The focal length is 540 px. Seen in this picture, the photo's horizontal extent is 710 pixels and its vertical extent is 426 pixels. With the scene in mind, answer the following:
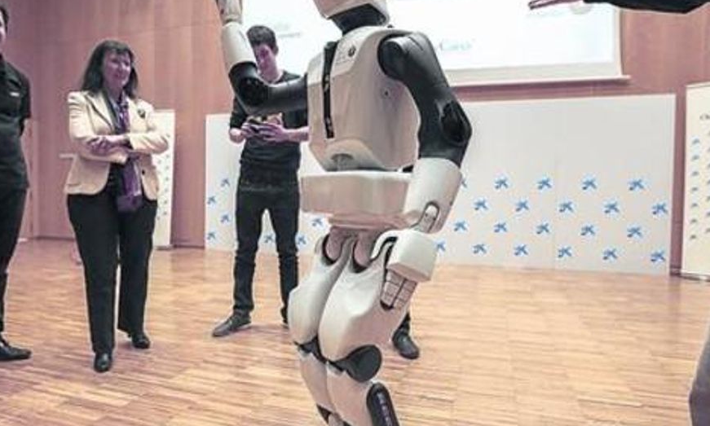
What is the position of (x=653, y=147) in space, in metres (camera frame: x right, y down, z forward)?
(2.51, -0.55, 4.57)

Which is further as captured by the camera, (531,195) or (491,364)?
(531,195)

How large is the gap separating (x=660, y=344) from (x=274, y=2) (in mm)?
4705

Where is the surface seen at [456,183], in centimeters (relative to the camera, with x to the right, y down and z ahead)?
(22, -7, 120)

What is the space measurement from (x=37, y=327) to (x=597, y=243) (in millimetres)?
4219

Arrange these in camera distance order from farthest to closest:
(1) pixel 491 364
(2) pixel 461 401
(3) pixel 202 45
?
1. (3) pixel 202 45
2. (1) pixel 491 364
3. (2) pixel 461 401

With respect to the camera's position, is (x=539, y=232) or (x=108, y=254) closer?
(x=108, y=254)

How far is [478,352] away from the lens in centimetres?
248

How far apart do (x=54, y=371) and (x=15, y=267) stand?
10.2 ft

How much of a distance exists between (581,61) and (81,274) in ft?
15.1

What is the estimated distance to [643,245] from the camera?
4.60m

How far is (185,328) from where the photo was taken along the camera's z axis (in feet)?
9.31

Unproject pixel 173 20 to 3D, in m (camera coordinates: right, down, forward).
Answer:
(-2.12, -2.24, 6.32)

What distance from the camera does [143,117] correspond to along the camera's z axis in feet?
7.81

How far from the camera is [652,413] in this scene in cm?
182

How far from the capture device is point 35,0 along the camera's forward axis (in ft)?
23.2

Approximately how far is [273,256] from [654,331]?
3.61 meters

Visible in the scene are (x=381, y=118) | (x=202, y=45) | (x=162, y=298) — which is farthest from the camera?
(x=202, y=45)

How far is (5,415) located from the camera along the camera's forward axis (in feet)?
5.86

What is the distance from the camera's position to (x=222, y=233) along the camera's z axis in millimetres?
5956

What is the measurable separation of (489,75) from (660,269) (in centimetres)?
222

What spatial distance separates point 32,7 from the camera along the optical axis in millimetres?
7034

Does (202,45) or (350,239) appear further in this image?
(202,45)
